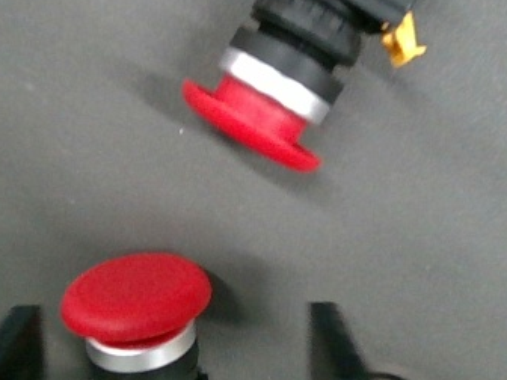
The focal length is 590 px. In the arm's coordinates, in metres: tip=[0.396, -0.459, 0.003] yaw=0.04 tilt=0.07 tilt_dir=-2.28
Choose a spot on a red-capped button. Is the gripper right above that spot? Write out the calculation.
Red-capped button: pixel (135, 299)
Where the gripper would land: (177, 352)
Gap right in the picture ~ -0.008 m
Gap up in the picture ~ 0.022 m
Picture right, in the arm's axes = (cos(yaw), sin(yaw)) = (cos(0.04), sin(0.04)) = (0.999, 0.040)
Picture up, in the arm's axes = (-sin(yaw), cos(yaw)) = (-0.040, 0.999)
Move = gap right * picture right + gap up * picture up = -0.008 * (0.999, 0.040) + 0.022 * (-0.040, 0.999) = (-0.009, 0.022) m
Goal = tip + move = (0.396, -0.459) + (-0.009, 0.022) = (0.387, -0.437) m
Distance to move = sqrt((-0.009)**2 + 0.022**2) = 0.024 m
Lined up (within 0.02 m)? 0.024 >= 0.02, so no
